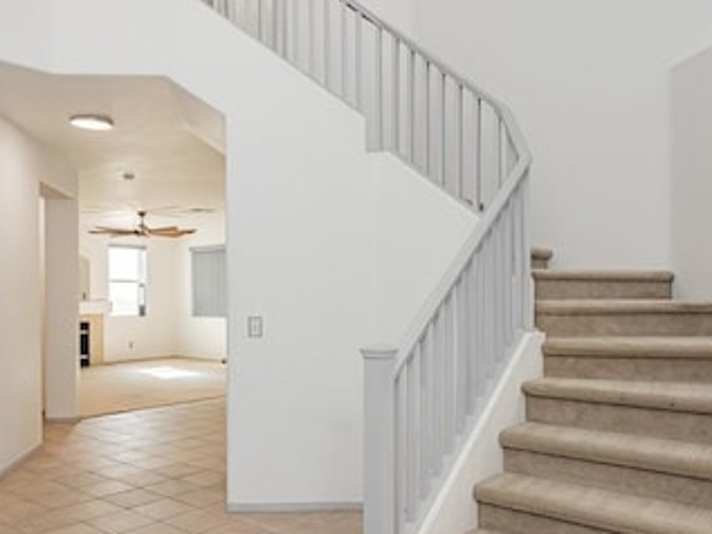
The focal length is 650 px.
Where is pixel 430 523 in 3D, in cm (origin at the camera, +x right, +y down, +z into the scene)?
(27, 97, 246)

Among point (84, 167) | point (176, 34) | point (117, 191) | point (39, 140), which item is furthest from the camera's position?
point (117, 191)

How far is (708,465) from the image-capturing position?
2430 mm

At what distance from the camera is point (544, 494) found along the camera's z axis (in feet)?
8.48

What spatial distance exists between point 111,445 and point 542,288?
3.93m

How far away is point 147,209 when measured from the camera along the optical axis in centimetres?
957

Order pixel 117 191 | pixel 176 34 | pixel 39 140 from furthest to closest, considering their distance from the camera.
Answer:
pixel 117 191 → pixel 39 140 → pixel 176 34

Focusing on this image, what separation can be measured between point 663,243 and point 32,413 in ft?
16.3

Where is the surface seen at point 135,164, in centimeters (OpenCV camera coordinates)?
(-222, -102, 628)

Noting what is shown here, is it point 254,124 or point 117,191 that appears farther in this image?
point 117,191

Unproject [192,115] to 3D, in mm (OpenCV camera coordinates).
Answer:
(-1157, -1052, 4442)

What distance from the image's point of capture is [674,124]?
4.69 m

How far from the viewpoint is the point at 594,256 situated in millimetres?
4913

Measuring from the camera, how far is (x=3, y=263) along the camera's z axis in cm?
445

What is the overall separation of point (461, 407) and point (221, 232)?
10.4m

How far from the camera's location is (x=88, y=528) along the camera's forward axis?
3.54 meters

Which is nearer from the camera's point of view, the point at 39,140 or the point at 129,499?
the point at 129,499

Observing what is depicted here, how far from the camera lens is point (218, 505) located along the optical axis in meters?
4.03

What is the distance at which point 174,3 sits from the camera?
12.9 feet

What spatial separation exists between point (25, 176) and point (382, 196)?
2950mm

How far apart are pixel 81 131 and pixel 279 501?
3.24 meters

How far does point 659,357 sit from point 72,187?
5.42m

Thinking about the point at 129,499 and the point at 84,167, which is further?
the point at 84,167
